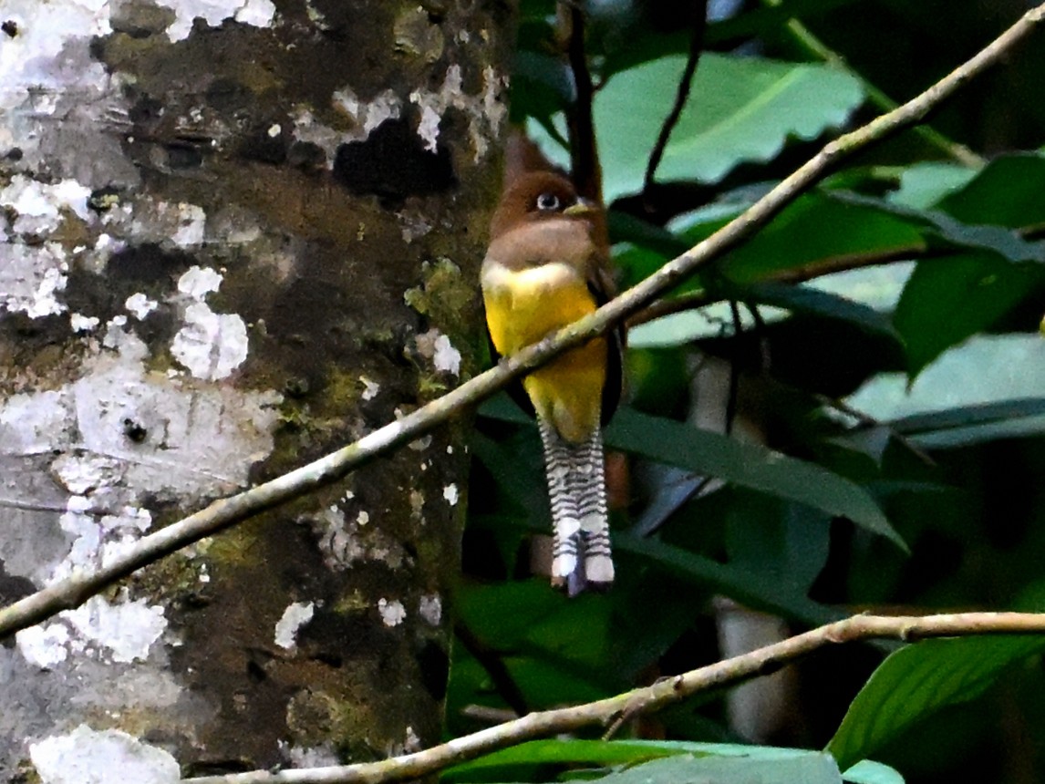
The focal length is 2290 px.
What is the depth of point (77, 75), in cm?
99.9
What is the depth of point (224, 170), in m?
1.00
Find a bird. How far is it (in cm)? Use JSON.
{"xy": [581, 377], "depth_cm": 119.6}
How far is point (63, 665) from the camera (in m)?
0.92
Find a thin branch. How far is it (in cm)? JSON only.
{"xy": [785, 278], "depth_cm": 142.4}
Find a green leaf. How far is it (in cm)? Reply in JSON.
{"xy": [746, 468], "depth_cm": 119.6}
